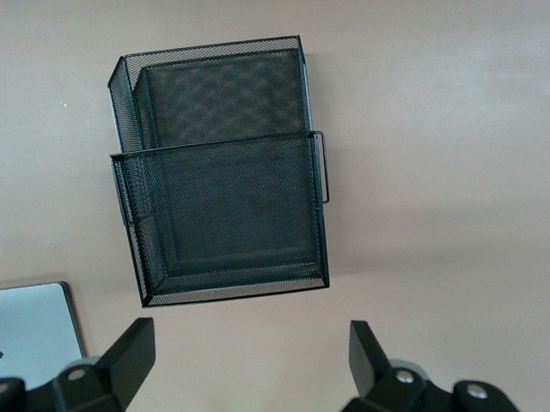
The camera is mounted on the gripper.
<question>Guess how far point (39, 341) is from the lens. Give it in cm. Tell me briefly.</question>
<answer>Roughly 59.8 centimetres from the viewpoint.</answer>
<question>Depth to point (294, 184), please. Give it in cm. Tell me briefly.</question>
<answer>It's about 55.1 centimetres away.</answer>
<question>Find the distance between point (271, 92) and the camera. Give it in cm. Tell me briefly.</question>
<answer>Roughly 52.9 centimetres.</answer>
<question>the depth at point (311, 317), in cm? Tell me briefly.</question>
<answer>Somewhere near 60.3 centimetres.</answer>
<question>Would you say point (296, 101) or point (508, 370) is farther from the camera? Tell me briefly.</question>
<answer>That's point (508, 370).</answer>
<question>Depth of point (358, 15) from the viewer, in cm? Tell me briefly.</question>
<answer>Approximately 50.9 centimetres.</answer>
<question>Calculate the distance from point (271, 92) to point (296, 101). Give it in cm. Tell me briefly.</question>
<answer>4.2 centimetres</answer>
